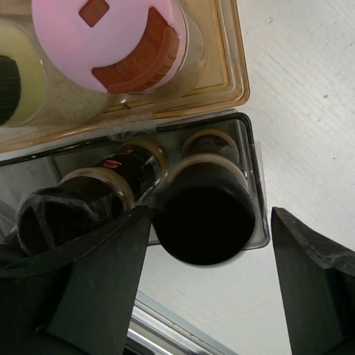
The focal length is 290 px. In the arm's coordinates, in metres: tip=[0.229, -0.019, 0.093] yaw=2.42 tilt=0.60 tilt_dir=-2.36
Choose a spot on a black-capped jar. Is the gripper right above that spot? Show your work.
Black-capped jar: at (203, 222)
Spot straight below the gripper: (209, 212)
Gap right in the picture ≈ -0.003 m
Gap up in the picture ≈ 0.014 m, ignoring height (the point only appears below the landing spot because of the viewpoint)
Picture right, in the arm's axes = (cos(yaw), sin(yaw)) = (cos(2.42), sin(2.42)) = (-0.751, 0.661)
Picture up, in the arm's axes = (-sin(yaw), cos(yaw)) = (-0.661, -0.751)
Move = gap right × picture right + gap up × picture up = -0.003 × (-0.751, 0.661) + 0.014 × (-0.661, -0.751) = (-0.007, -0.012) m
Goal = tip + move = (0.229, -0.019) + (-0.007, -0.012) = (0.222, -0.031) m
Distance to move = √((-0.007)² + (-0.012)²) = 0.014 m
Lined up (within 0.02 m)? 0.014 < 0.02, so yes
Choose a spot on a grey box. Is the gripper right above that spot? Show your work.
Grey box: at (253, 159)
Spot straight below the gripper: (209, 212)
Gap right in the picture ≈ 0.024 m
Gap up in the picture ≈ 0.025 m
Picture right, in the arm's axes = (cos(yaw), sin(yaw)) = (cos(2.42), sin(2.42)) = (-0.751, 0.661)
Picture up, in the arm's axes = (-sin(yaw), cos(yaw)) = (-0.661, -0.751)
Move = gap right × picture right + gap up × picture up = 0.024 × (-0.751, 0.661) + 0.025 × (-0.661, -0.751) = (-0.035, -0.003) m
Goal = tip + move = (0.229, -0.019) + (-0.035, -0.003) = (0.194, -0.022) m
Distance to move = √((-0.035)² + (-0.003)²) = 0.035 m
Lined up (within 0.02 m)? 0.035 ≥ 0.02, so no
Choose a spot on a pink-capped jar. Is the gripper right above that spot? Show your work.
Pink-capped jar: at (107, 33)
Spot straight below the gripper: (209, 212)
Gap right in the picture ≈ -0.033 m
Gap up in the picture ≈ 0.079 m
Picture right, in the arm's axes = (cos(yaw), sin(yaw)) = (cos(2.42), sin(2.42)) = (-0.751, 0.661)
Picture up, in the arm's axes = (-sin(yaw), cos(yaw)) = (-0.661, -0.751)
Move = gap right × picture right + gap up × picture up = -0.033 × (-0.751, 0.661) + 0.079 × (-0.661, -0.751) = (-0.027, -0.081) m
Goal = tip + move = (0.229, -0.019) + (-0.027, -0.081) = (0.202, -0.100) m
Distance to move = √((-0.027)² + (-0.081)²) = 0.085 m
Lined up (within 0.02 m)? 0.085 ≥ 0.02, so no
